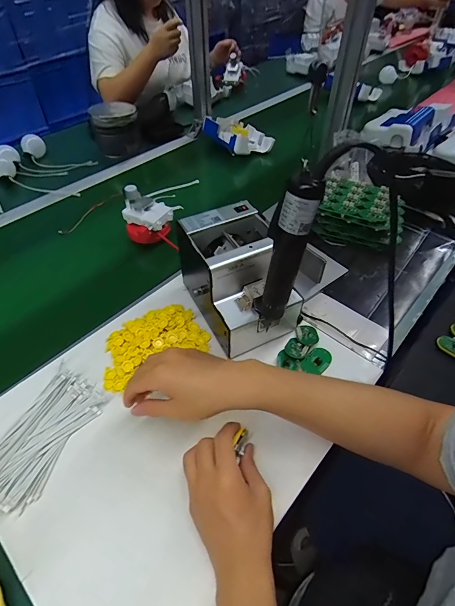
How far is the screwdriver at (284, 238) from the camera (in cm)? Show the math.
Edge pixels: (309, 171), (260, 321)
Real span parallel to the image plane ≈ 18.7 cm
Apparent span = √((309 − 260)² + (321 − 171)²) = 158 px
Focal length ≈ 340 px
Distance from the camera = focal length × real span ÷ apparent span = 340 × 18.7 ÷ 158 = 40.2 cm
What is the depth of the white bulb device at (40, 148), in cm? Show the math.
Edge pixels: (24, 135), (92, 165)
Real span parallel to the image plane ≈ 20.1 cm
Apparent span = √((92 − 24)² + (165 − 135)²) = 74 px
Distance from the camera = focal length × real span ÷ apparent span = 340 × 20.1 ÷ 74 = 92.4 cm
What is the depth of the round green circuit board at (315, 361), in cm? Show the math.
Edge pixels: (326, 349), (306, 372)
Real span parallel to the image plane ≈ 4.6 cm
Apparent span = √((326 − 306)² + (372 − 349)²) = 30 px
Distance from the camera = focal length × real span ÷ apparent span = 340 × 4.6 ÷ 30 = 52.1 cm
